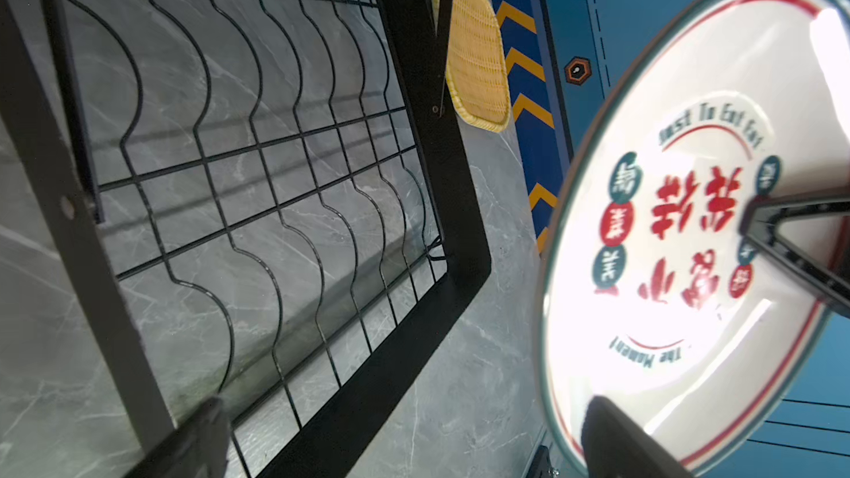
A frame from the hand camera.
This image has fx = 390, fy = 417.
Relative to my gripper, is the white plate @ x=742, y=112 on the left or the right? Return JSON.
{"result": "right"}
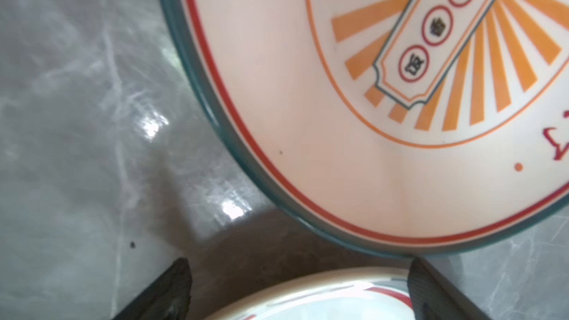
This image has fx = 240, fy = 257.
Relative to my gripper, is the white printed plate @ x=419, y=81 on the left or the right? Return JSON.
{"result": "right"}
